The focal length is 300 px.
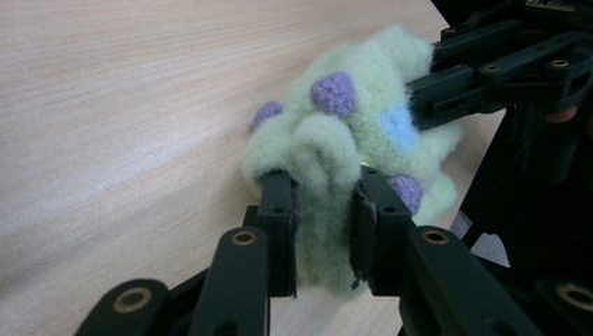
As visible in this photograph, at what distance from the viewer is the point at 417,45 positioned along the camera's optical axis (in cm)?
13.3

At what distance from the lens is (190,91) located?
0.120m

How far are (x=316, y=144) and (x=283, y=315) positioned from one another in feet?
0.202

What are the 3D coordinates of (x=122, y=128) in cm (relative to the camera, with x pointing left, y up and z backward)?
(5.8, 1.3, -10.0)

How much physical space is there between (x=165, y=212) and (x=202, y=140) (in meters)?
0.031

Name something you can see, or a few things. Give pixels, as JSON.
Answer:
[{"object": "toy", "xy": [350, 133]}]

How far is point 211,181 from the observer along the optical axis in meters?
0.110

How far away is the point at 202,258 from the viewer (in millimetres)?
98

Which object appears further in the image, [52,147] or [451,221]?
[451,221]

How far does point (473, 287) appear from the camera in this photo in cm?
5.0

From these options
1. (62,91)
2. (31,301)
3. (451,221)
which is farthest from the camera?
(451,221)

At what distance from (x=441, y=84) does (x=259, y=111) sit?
0.262 ft

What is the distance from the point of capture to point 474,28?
0.572 feet

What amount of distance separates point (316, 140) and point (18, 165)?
0.081 meters

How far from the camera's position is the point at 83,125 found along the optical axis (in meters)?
0.094

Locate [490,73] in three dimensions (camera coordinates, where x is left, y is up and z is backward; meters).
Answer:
(-0.083, 0.040, -0.129)

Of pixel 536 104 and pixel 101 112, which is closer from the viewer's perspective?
pixel 101 112

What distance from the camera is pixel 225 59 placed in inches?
5.40
